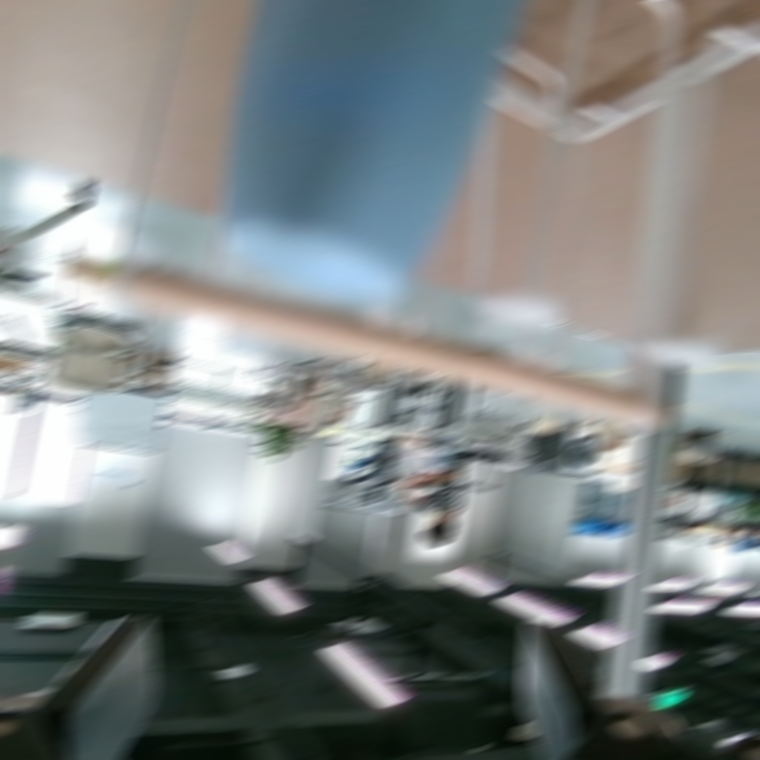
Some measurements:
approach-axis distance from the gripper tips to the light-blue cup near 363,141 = 1.0 inches
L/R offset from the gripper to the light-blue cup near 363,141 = 0.2 inches to the right
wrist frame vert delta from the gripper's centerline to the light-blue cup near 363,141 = 5.2 inches up
